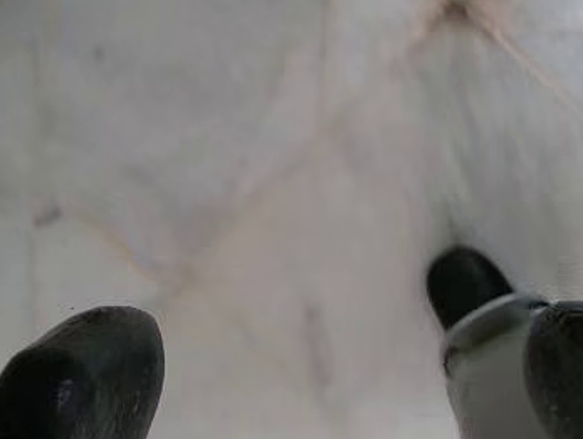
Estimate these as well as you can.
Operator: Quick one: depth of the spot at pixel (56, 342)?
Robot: 78 mm
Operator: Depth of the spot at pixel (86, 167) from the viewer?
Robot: 710 mm
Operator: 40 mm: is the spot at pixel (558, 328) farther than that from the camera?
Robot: Yes
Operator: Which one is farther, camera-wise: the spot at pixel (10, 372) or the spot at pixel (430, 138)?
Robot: The spot at pixel (430, 138)
